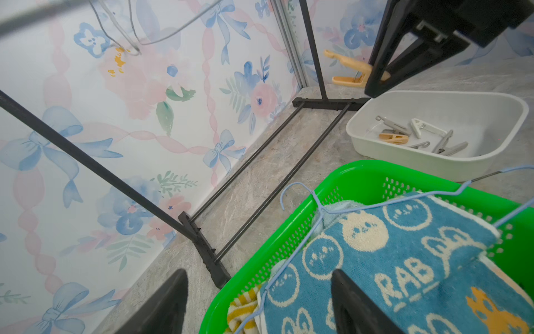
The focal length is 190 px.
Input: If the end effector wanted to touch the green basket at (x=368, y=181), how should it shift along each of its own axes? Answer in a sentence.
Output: The TCP reaches the green basket at (x=368, y=181) after a tool-frame translation of 17.5 centimetres right, 6.9 centimetres down and 20.8 centimetres forward.
